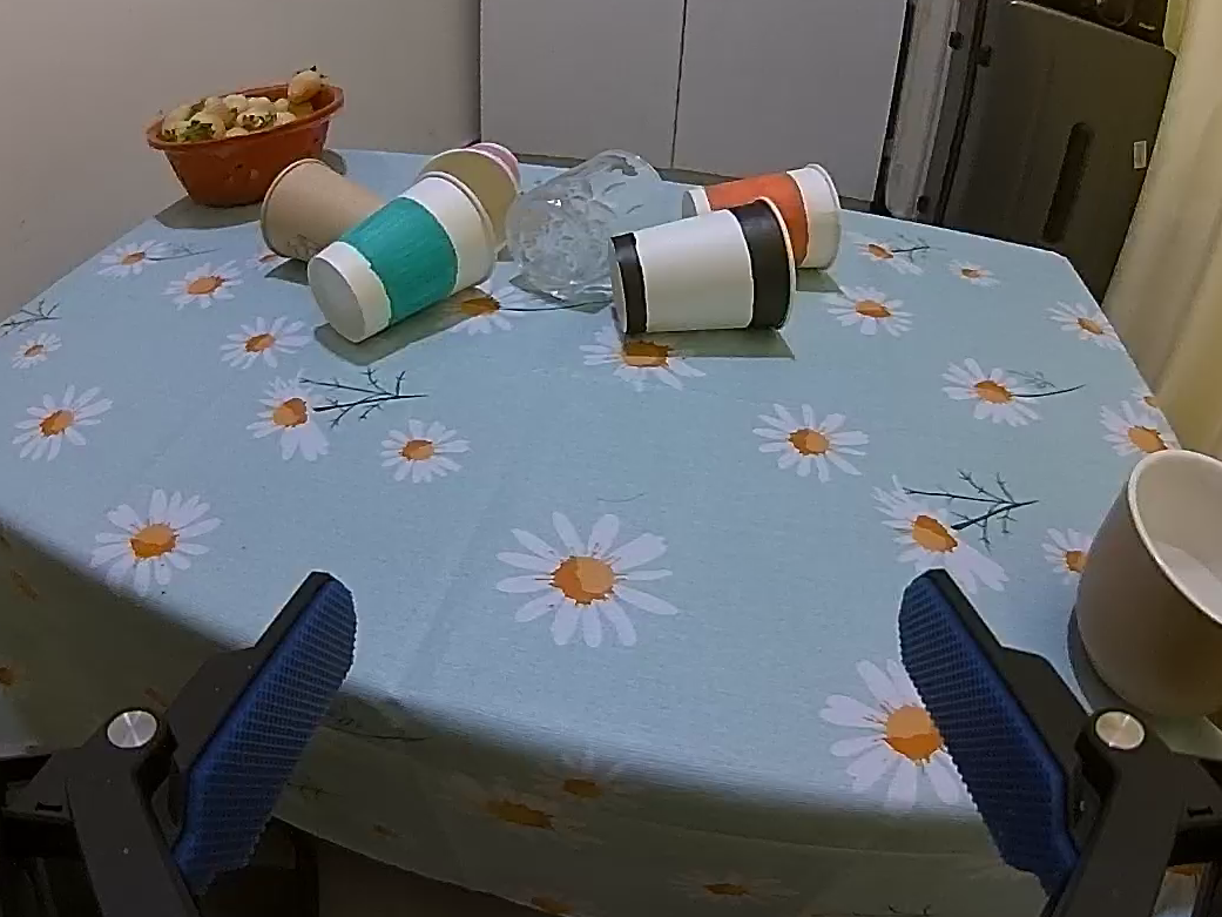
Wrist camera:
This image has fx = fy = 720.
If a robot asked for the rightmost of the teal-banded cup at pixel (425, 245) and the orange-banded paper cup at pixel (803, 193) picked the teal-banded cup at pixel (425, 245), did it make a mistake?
yes
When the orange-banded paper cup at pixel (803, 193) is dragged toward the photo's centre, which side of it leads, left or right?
left
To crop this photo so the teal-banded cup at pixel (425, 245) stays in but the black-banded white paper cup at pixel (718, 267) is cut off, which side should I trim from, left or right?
right
